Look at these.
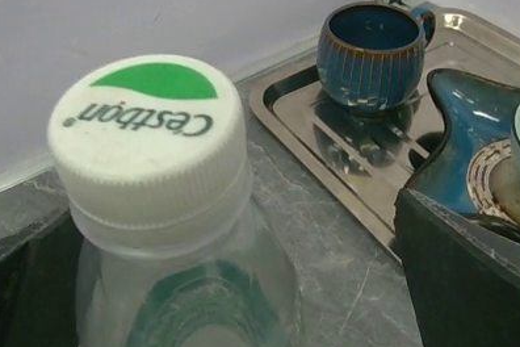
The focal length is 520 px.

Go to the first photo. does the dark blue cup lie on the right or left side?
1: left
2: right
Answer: 2: right
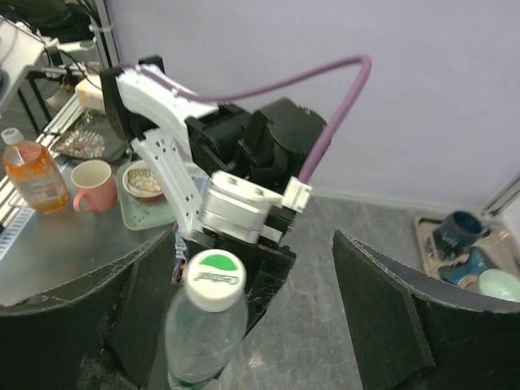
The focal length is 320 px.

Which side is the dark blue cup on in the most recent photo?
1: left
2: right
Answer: 2: right
